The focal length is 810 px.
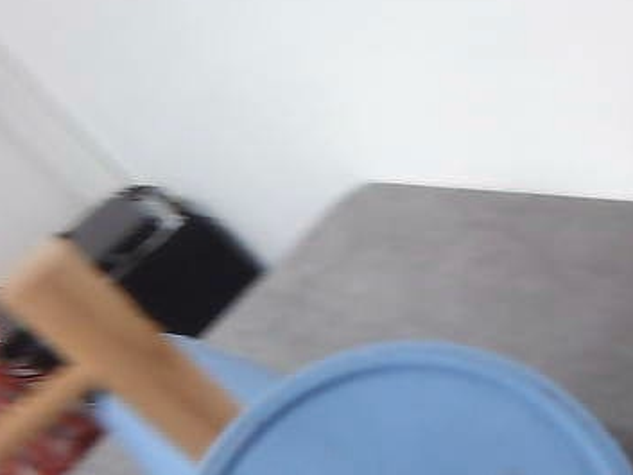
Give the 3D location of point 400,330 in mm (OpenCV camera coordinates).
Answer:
(78, 87, 752)

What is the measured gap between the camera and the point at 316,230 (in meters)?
1.052

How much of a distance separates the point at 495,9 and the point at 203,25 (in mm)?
452

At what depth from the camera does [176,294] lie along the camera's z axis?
4.676 feet

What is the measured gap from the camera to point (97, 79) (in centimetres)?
136.6

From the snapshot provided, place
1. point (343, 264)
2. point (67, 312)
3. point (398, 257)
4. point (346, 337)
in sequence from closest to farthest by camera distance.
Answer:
point (67, 312), point (346, 337), point (398, 257), point (343, 264)

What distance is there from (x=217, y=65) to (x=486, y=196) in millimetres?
389

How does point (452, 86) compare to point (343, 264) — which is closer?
point (452, 86)

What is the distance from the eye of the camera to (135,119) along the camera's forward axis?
1385 millimetres

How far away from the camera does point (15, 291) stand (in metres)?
0.239

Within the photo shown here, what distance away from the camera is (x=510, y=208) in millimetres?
792

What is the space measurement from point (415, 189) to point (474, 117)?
22.8cm

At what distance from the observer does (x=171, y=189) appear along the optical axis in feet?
5.021

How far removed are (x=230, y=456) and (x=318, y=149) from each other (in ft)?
3.034

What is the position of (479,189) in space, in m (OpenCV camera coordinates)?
(0.169, -0.051, 0.835)

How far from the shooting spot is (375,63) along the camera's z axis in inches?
31.32

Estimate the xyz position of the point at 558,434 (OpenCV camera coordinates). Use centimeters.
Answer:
(2.7, 2.2, 8.6)

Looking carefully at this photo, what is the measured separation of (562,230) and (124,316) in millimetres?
537

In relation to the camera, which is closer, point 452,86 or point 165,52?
point 452,86

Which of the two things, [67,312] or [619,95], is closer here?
[67,312]

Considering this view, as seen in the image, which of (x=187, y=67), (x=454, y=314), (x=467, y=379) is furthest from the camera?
(x=187, y=67)

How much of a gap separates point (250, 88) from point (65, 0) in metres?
0.366

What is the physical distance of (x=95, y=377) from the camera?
0.250 meters
